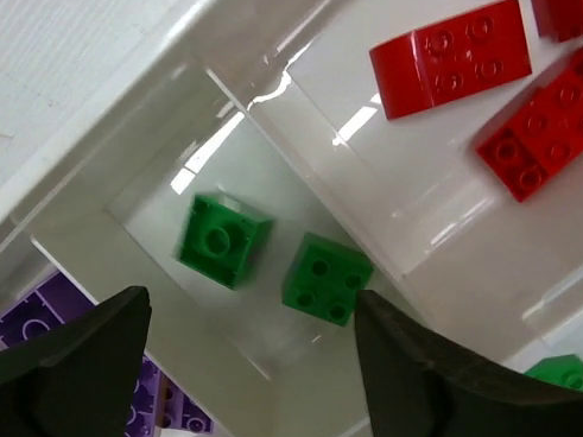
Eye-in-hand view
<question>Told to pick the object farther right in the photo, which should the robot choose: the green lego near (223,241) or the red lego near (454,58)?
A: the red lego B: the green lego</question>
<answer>A</answer>
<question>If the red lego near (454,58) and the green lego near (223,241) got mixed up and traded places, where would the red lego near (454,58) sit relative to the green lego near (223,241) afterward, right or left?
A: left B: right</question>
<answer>A</answer>
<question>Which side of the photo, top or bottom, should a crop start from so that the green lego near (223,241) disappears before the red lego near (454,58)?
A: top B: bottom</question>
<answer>B</answer>
